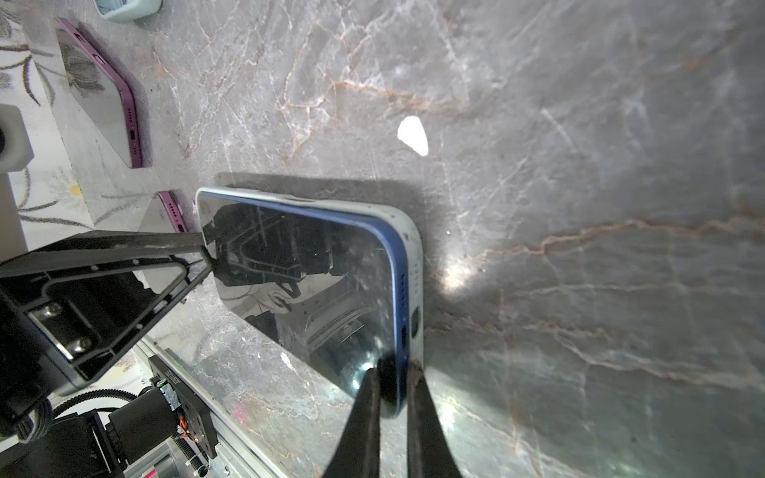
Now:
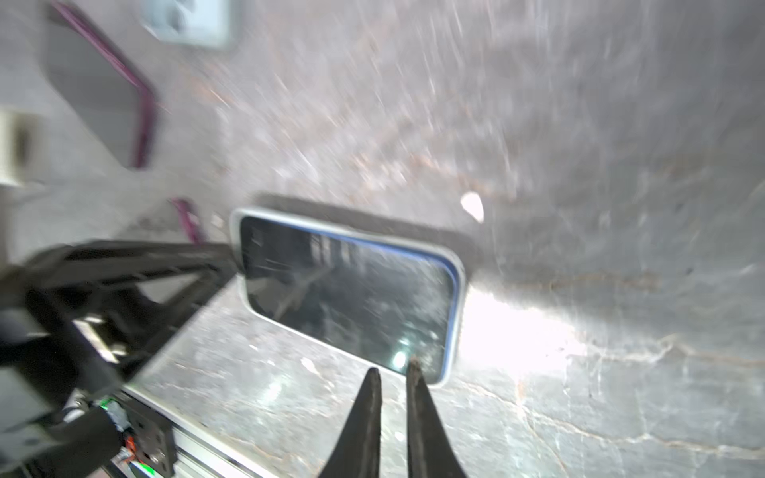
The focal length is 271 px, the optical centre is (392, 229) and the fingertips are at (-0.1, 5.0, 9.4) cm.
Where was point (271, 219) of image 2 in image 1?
[214, 193]
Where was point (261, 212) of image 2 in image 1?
[211, 189]
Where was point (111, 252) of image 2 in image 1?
[85, 243]
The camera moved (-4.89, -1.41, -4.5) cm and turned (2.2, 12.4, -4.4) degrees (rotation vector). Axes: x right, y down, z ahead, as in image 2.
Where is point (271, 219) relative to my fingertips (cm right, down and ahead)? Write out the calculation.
Match in image 1: (214, 193)
Lens distortion: small
Without the rotation = (214, 193) rotated by (-2.2, -12.4, 4.4) degrees = (120, 179)
Disparity in x = 120 - 271 = -151 px
Pixels from centre = 120 - 392 = -272 px
Depth = (focal length * move right - pixels from centre * move ahead) / disparity = (271 * (-4.89) - (-272) * (-4.5)) / (-151) = (-1325.19 - 1224) / (-151) = -2549.19 / (-151) = 16.9 cm
Right of the camera = (x - centre x) * depth / focal length = (271 - 392) * 16.9 / 271 = -7.5 cm
Down from the camera = (y - centre y) * depth / focal length = (219 - 229) * 16.9 / 271 = -0.6 cm
Offset = (right, down, depth) - fingertips = (-7.5, -0.6, 16.9) - (-0.1, 5.0, 9.4) = (-7.4, -5.6, 7.5) cm
Between the fingers? no
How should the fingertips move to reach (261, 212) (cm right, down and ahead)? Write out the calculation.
Match in image 1: (211, 189)
Lens distortion: small
Without the rotation = (211, 189) rotated by (-2.2, -12.4, 4.4) degrees = (116, 174)
Disparity in x = 116 - 261 = -145 px
Pixels from centre = 116 - 392 = -276 px
Depth = (focal length * move right - pixels from centre * move ahead) / disparity = (271 * (-4.89) - (-276) * (-4.5)) / (-145) = (-1325.19 - 1242) / (-145) = -2567.19 / (-145) = 17.7 cm
Right of the camera = (x - centre x) * depth / focal length = (261 - 392) * 17.7 / 271 = -8.6 cm
Down from the camera = (y - centre y) * depth / focal length = (212 - 229) * 17.7 / 271 = -1.1 cm
Offset = (right, down, depth) - fingertips = (-8.6, -1.1, 17.7) - (-0.1, 5.0, 9.4) = (-8.5, -6.1, 8.3) cm
Between the fingers? no
